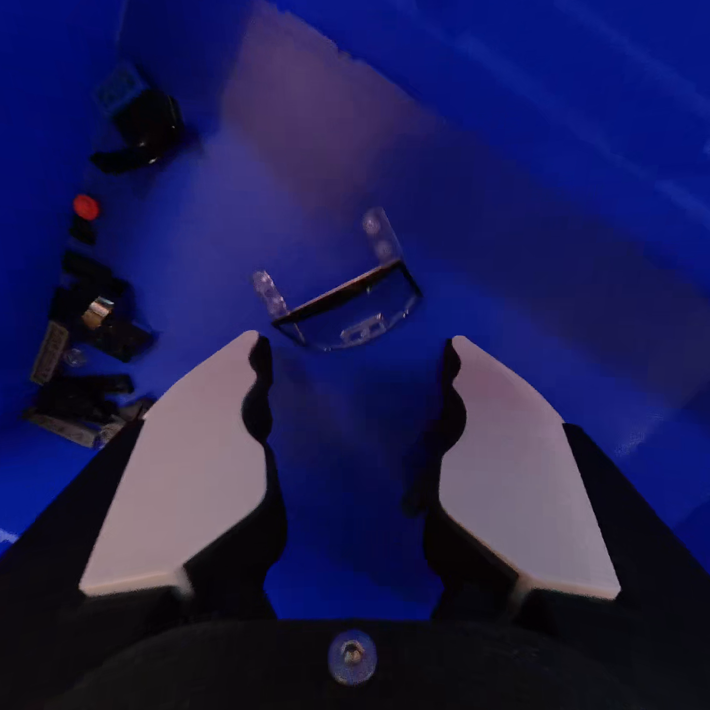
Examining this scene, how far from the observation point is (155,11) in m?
0.125

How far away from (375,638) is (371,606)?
170 millimetres

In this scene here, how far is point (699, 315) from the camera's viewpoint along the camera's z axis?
0.454 ft

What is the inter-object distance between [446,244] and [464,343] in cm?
3.9

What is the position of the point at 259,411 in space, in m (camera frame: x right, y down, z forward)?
(-0.023, 0.014, 0.101)

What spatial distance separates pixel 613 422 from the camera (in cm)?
15.7

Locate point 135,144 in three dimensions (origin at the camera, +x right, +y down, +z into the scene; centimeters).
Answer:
(-6.7, -6.4, 13.2)

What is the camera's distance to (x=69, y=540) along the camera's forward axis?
2.54 inches

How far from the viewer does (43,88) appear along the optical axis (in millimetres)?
116

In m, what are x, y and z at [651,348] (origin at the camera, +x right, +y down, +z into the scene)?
(0.104, -0.002, 0.145)

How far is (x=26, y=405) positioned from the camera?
0.592ft

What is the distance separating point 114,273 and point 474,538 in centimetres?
15.4

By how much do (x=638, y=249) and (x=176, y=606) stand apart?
0.503 feet

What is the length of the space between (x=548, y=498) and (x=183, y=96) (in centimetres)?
14.8

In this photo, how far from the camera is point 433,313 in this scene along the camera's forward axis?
0.490 feet

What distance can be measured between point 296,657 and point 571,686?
3.1 centimetres

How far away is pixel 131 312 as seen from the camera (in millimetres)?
163

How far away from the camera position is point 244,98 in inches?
5.13
